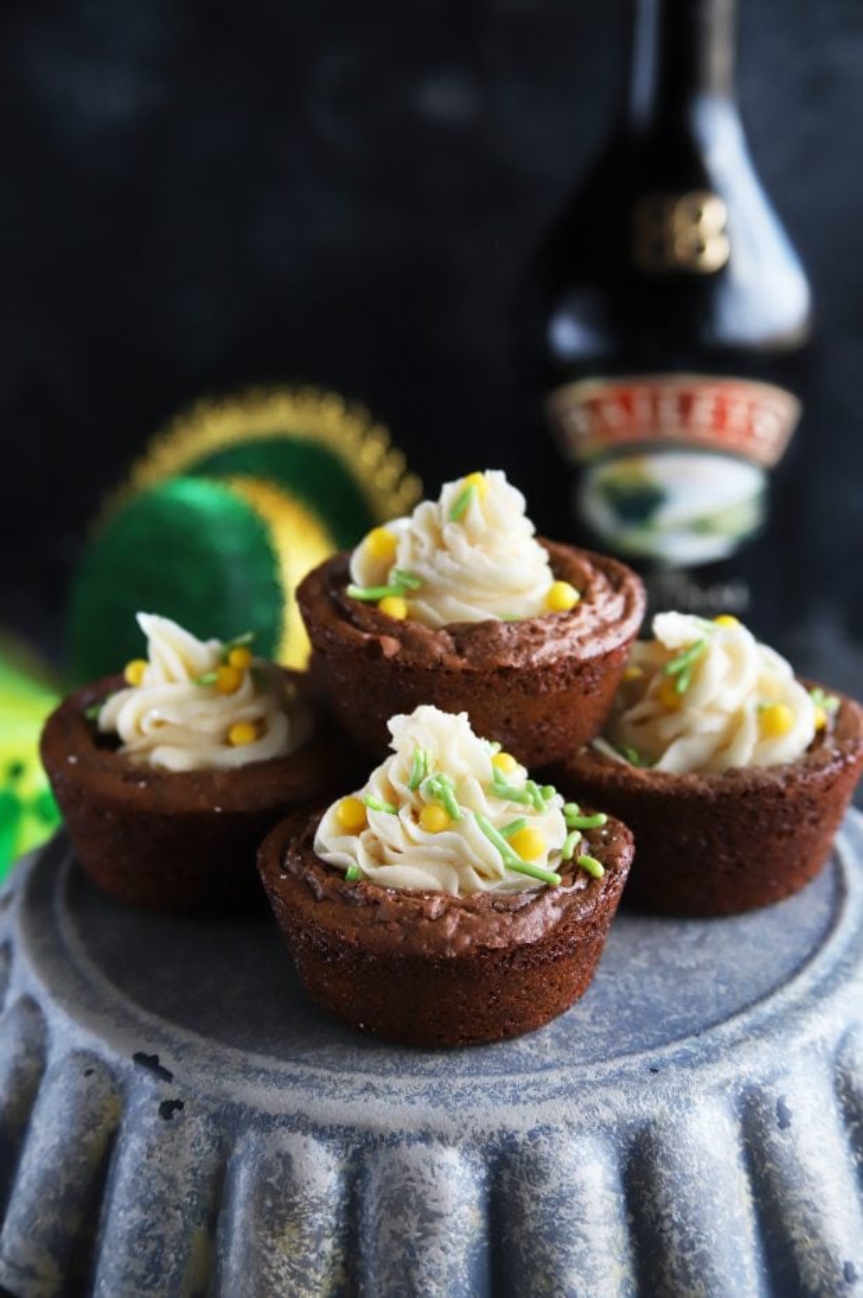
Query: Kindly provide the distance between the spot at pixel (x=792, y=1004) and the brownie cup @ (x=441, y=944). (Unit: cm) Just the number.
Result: 7
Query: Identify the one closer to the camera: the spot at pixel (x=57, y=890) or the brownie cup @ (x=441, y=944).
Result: brownie cup @ (x=441, y=944)
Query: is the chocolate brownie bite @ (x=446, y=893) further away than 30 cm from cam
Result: yep
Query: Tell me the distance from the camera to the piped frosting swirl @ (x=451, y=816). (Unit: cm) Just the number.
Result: 42
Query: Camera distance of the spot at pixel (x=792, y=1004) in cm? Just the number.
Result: 43
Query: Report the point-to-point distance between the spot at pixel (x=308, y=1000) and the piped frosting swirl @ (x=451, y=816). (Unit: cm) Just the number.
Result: 5
